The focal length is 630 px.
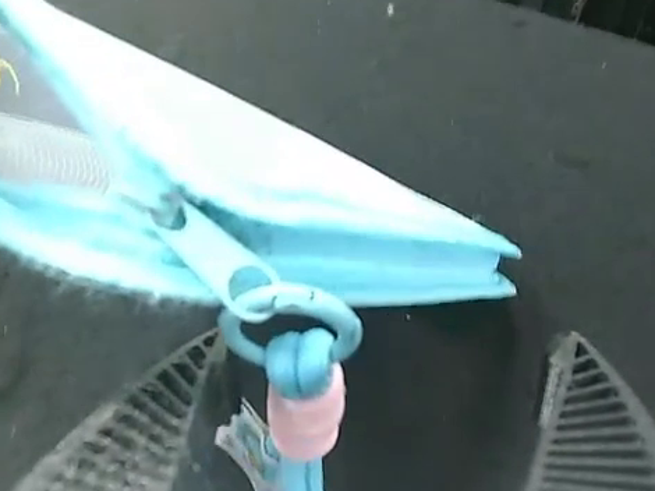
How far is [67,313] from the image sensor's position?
256mm

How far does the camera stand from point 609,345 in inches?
10.19

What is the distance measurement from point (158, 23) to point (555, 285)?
278mm

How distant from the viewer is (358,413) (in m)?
0.24

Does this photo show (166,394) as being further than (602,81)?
No

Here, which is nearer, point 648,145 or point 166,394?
point 166,394

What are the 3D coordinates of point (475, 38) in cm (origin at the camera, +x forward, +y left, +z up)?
(38.6, -8.9, 12.5)

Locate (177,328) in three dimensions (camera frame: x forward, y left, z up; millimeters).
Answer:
(254, 61, -34)

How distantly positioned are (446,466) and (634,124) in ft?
0.72

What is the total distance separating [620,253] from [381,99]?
14.3 centimetres

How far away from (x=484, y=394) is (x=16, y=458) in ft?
0.56

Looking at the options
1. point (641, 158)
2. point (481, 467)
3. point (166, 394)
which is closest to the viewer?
point (166, 394)

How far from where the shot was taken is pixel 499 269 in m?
0.28

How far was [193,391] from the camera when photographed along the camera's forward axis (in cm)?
11.3

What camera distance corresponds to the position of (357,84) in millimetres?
356

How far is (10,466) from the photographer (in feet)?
0.71

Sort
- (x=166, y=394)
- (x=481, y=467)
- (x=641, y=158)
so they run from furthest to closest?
(x=641, y=158), (x=481, y=467), (x=166, y=394)

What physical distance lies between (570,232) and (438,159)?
71mm

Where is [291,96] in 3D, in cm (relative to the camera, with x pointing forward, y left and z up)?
(34.7, 2.0, 8.2)

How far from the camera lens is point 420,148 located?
0.33 metres

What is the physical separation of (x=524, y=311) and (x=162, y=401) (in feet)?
0.63

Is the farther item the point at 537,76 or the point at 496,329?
the point at 537,76

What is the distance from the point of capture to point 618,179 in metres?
0.32
